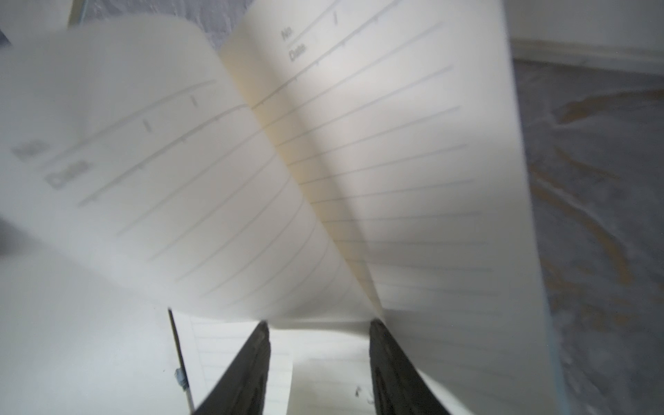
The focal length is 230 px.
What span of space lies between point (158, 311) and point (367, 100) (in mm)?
170

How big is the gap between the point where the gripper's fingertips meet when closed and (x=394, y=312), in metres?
0.031

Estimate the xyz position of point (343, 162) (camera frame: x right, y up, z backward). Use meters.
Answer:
(0.007, 0.014, -0.083)

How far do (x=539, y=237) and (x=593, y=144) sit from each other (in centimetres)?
3.0

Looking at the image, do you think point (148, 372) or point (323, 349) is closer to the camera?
point (323, 349)

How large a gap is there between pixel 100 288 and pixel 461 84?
9.61 inches

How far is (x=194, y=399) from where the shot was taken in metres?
0.145

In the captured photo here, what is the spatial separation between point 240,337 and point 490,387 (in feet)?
0.373

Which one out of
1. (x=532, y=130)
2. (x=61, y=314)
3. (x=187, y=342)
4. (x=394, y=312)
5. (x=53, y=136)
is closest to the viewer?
(x=53, y=136)

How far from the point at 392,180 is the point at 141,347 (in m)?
0.194

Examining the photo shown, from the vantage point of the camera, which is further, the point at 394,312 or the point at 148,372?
the point at 148,372

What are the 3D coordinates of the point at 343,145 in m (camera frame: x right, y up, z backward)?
(0.007, 0.019, -0.080)

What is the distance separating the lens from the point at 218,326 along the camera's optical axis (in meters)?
0.131

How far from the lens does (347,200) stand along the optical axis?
8.9cm

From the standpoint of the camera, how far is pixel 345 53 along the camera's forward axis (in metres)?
0.070

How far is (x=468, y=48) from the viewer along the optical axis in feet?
0.205

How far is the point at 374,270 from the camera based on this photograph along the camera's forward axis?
9.6 centimetres

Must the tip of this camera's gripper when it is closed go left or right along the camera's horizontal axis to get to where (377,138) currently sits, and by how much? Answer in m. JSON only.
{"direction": "right", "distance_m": 0.017}

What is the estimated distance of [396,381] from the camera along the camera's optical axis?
6.6 cm

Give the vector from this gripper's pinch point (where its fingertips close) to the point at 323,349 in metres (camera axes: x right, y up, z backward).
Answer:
(0.000, -0.012, -0.013)

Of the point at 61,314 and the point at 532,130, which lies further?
the point at 61,314

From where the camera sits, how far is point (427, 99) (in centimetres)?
6.7

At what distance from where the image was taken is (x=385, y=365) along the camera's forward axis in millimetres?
74

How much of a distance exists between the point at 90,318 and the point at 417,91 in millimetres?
261

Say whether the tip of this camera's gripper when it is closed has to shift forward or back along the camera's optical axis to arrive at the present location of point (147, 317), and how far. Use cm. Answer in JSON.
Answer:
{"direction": "forward", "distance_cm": 5.8}

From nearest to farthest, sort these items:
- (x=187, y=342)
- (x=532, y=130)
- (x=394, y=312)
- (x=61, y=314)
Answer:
(x=532, y=130)
(x=394, y=312)
(x=187, y=342)
(x=61, y=314)

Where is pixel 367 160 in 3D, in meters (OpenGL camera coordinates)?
(0.015, 0.014, -0.079)
